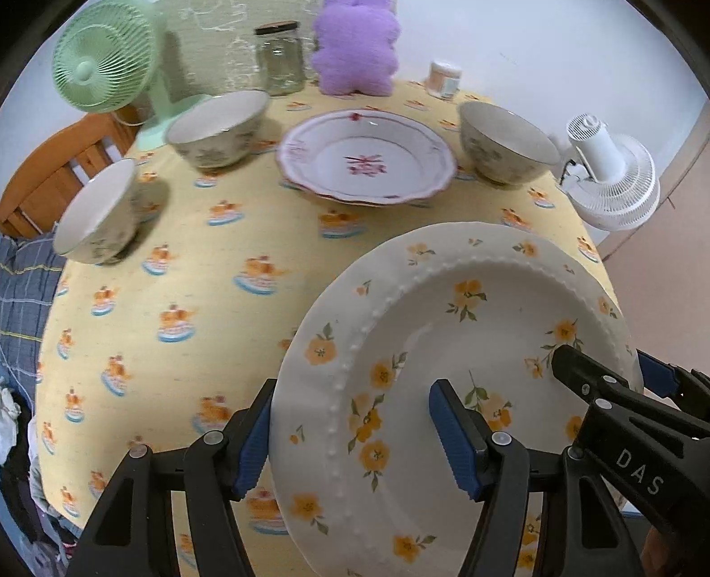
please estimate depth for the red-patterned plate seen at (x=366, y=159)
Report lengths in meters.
approx. 0.277 meters
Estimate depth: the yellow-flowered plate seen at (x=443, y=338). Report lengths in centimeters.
approx. 12.7 centimeters
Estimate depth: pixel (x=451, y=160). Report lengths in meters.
approx. 0.244 meters
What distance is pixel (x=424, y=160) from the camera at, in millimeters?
approx. 269 millimeters
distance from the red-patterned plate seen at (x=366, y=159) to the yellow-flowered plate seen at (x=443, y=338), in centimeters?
approx. 22.5 centimeters
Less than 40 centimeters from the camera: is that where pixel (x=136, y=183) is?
yes
